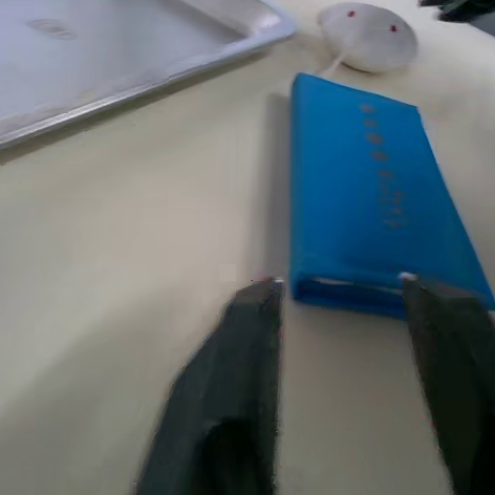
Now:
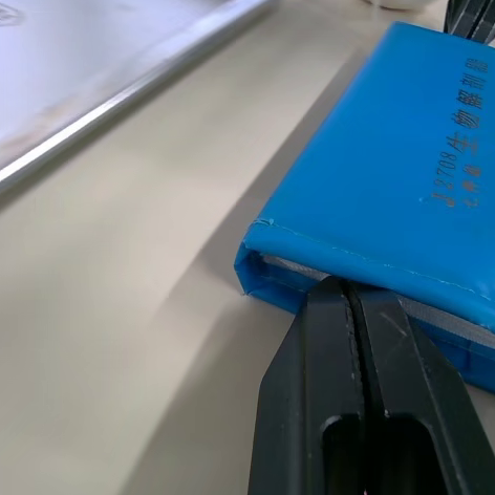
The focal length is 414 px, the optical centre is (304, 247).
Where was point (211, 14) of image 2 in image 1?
[206, 53]
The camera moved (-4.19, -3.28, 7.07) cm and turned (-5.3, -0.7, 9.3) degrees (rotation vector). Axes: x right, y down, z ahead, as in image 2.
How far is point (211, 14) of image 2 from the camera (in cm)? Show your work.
Match in image 1: (206, 53)
Lens distortion: small
Corrected for the turn = (206, 53) rotated by (5.3, 0.7, -9.3) degrees = (172, 24)
Shift in x = 172 - 211 = -39 px
Pixels from centre = 172 - 304 = -132 px
Depth = (focal length * move right - pixels from centre * move ahead) / shift = (414 * (-4.19) - (-132) * 7.07) / (-39) = (-1734.66 - (-933.24)) / (-39) = -801.42 / (-39) = 20.5 cm
